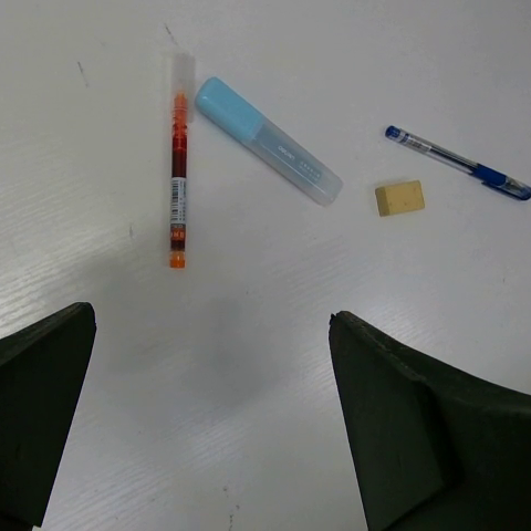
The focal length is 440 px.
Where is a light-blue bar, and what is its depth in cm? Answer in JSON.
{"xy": [264, 141], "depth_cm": 29.0}
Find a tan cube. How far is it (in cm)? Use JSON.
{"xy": [399, 198], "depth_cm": 32.1}
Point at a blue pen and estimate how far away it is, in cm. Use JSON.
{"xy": [458, 164], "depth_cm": 34.6}
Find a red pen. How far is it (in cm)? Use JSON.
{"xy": [178, 183], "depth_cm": 27.7}
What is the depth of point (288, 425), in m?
0.303
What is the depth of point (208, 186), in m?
0.290
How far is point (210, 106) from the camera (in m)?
0.278
